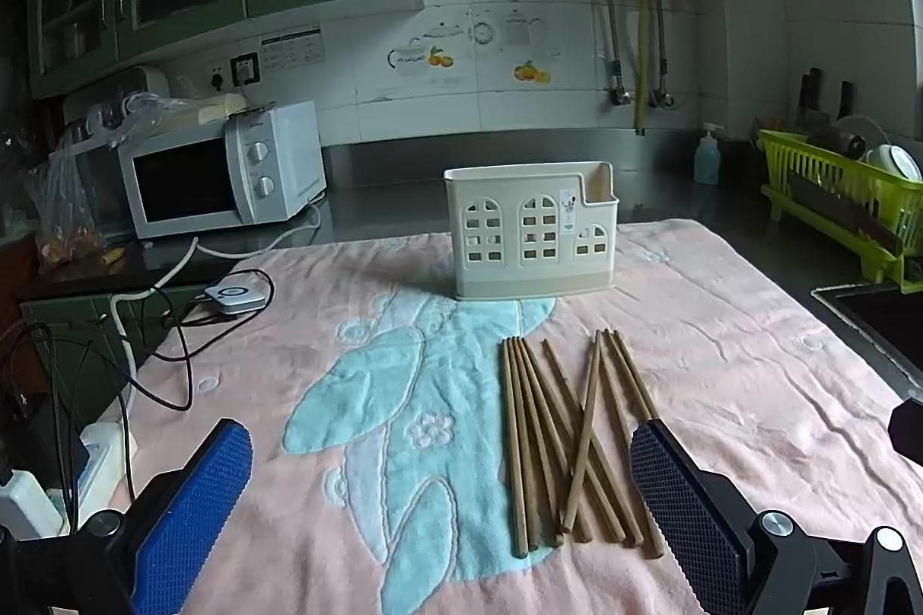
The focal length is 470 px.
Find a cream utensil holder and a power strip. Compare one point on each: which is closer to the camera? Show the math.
Cream utensil holder: pixel (530, 234), depth ~ 51.0 cm
Power strip: pixel (102, 472), depth ~ 27.6 cm
Depths: 27.6 < 51.0
Answer: power strip
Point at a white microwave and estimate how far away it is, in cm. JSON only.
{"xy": [224, 176], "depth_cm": 91.9}
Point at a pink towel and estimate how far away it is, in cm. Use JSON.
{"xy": [742, 409], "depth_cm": 32.7}
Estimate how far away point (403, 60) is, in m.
1.15
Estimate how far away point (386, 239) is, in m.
0.78
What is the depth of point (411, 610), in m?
0.22
